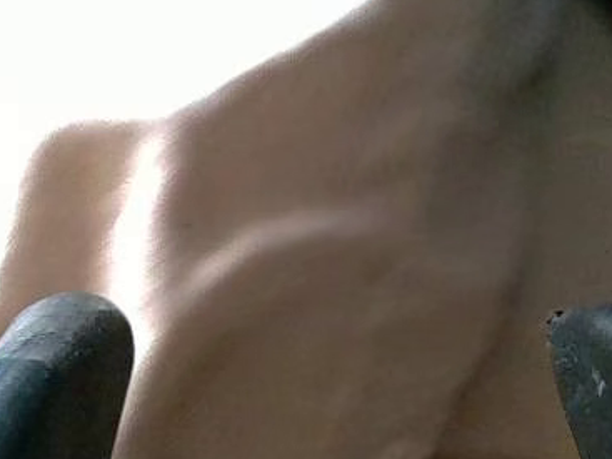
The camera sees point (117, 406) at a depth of 9.2 cm.
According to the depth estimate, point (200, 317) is 11.7 cm from the camera.
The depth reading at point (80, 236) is 12.6 cm.
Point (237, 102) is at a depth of 13.6 cm.
